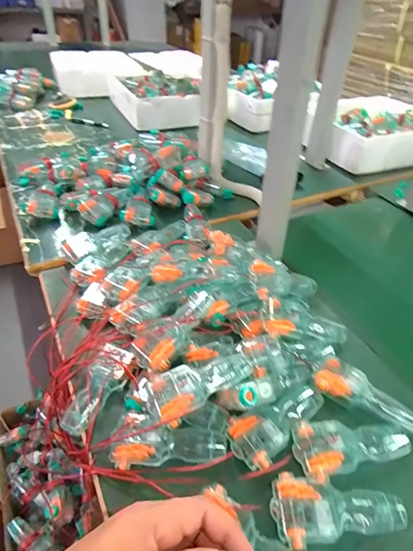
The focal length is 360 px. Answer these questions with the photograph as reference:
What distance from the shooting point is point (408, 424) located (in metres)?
0.409

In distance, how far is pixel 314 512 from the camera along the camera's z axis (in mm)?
345

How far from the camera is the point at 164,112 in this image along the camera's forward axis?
115.1 cm

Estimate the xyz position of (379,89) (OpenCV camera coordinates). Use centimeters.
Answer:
(84.2, -90.3, 173.9)

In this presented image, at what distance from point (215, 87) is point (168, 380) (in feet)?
1.962

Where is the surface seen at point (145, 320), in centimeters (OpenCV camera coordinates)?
(-8.1, 5.9, 47.3)

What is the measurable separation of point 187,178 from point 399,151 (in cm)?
58.1

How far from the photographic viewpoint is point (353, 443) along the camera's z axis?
39.9 centimetres

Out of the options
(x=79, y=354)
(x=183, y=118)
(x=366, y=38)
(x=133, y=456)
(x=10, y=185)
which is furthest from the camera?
(x=366, y=38)

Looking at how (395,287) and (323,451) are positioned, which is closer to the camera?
(323,451)

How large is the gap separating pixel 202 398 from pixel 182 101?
1.031 meters

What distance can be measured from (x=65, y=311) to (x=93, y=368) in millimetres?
144

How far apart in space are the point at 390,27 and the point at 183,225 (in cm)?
156.6

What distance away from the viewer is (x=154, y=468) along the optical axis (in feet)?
1.243

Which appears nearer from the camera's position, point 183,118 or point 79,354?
point 79,354

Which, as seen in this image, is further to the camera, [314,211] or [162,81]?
[162,81]

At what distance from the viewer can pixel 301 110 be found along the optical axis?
0.480m

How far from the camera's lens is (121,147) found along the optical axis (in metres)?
0.893

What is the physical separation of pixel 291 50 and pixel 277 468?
479 millimetres

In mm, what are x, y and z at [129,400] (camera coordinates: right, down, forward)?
(-92, 148, 424)

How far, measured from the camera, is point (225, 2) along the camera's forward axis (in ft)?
2.082

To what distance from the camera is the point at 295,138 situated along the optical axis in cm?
50.7

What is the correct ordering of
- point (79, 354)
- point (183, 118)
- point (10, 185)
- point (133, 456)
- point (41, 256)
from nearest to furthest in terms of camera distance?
point (133, 456) → point (79, 354) → point (41, 256) → point (10, 185) → point (183, 118)
